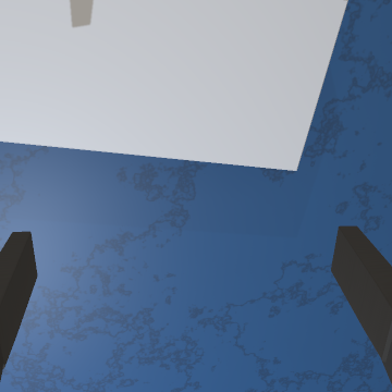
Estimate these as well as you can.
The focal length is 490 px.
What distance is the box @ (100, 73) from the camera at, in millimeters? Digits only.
229
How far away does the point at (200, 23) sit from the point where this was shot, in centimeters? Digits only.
22.9
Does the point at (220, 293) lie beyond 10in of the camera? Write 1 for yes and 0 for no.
1
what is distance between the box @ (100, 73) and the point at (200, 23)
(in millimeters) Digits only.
52
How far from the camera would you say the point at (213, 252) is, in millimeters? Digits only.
337
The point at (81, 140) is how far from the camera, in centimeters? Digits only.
24.1
